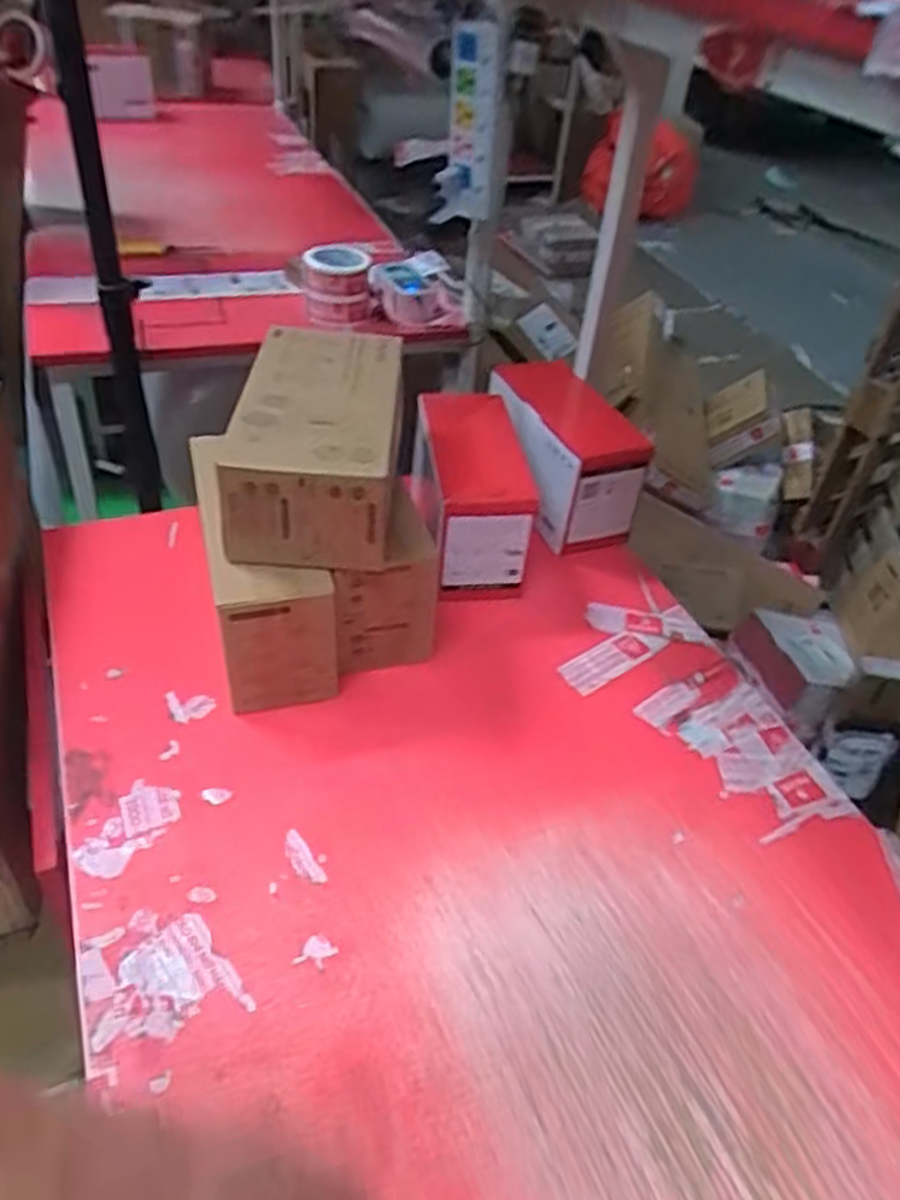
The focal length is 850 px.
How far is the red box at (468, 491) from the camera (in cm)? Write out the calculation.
Endpoints: (449, 392), (502, 588)
Real size ≈ 24.9 cm
Size in the image = √((502 − 449)² + (588 − 392)²) = 203 px
Distance from the camera = focal length × real size / size in the image = 850 × 24.9 / 203 = 104.3 cm
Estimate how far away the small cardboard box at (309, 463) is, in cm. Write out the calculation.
Endpoints: (309, 328), (309, 568)
Real size ≈ 24.4 cm
Size in the image = 568 − 328 = 240 px
Distance from the camera = focal length × real size / size in the image = 850 × 24.4 / 240 = 86.4 cm
